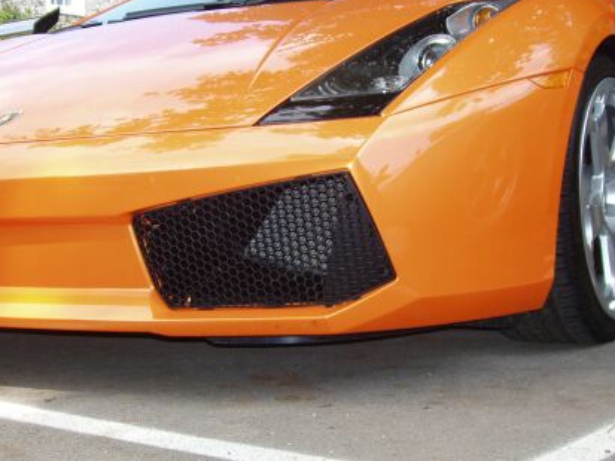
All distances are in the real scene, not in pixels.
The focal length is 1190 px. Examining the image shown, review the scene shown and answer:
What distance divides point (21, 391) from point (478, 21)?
1.46 m

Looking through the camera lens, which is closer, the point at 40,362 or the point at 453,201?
the point at 453,201

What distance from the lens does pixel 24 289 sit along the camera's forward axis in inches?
110

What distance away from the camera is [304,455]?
7.61 ft

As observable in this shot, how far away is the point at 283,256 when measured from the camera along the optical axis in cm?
261

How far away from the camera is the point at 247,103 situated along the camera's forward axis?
270cm

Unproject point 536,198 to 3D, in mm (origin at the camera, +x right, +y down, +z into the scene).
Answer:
(532, -74, 2778)

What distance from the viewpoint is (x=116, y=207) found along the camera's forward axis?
2.62 metres

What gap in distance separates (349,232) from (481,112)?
413mm

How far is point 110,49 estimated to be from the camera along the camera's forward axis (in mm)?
3246

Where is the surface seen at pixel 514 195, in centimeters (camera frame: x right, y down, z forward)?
(47, -8, 272)

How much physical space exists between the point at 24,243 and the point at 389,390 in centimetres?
93

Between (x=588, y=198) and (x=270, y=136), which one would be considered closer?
(x=270, y=136)

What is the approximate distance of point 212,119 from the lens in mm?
2684

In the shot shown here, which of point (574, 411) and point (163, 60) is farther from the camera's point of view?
point (163, 60)

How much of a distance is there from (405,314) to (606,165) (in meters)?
0.91

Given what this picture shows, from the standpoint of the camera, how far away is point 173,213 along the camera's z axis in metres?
2.62

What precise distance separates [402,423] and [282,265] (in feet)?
1.40

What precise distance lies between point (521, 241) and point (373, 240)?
0.40 meters

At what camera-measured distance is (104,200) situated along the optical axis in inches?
103

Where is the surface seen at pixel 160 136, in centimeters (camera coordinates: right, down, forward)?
(-33, -21, 268)
